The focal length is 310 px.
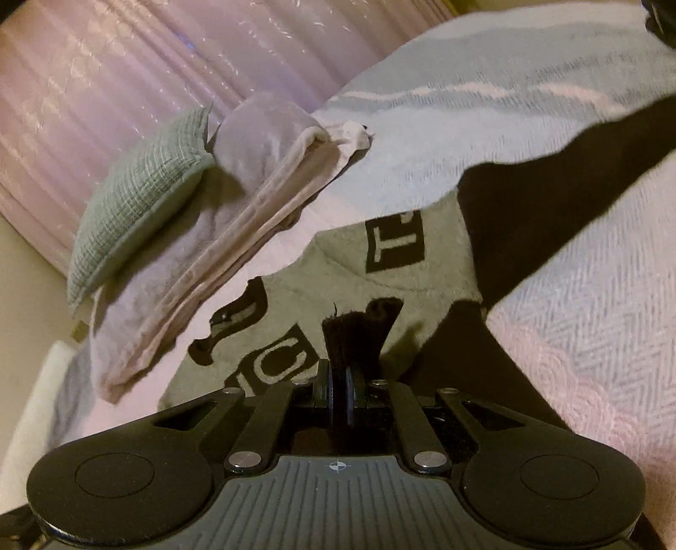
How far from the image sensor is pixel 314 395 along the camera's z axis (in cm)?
9.0

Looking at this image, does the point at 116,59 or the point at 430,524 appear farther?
the point at 116,59

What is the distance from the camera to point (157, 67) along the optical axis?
2.977 feet

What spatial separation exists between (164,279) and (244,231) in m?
0.111

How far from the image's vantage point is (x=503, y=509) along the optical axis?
0.036 metres

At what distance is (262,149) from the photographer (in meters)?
0.318

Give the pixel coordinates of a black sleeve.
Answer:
(549, 198)

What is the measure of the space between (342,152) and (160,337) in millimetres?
292

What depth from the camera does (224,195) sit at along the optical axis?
0.325 m

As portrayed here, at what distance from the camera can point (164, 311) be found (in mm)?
324

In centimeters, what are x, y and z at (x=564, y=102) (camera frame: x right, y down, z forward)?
(17.5, -13.0, 15.1)

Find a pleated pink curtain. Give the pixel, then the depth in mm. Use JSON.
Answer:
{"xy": [126, 63], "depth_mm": 856}

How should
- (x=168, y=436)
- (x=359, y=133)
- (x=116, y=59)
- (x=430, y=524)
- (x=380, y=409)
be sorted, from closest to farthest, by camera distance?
(x=430, y=524), (x=168, y=436), (x=380, y=409), (x=359, y=133), (x=116, y=59)

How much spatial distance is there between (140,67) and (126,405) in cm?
127.5

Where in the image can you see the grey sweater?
(295, 275)

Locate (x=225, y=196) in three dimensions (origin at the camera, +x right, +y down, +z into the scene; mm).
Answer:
(-110, -92, 324)

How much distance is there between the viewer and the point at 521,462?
0.047 metres

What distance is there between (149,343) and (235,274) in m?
0.139

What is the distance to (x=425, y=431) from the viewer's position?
63mm

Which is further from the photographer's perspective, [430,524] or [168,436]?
[168,436]
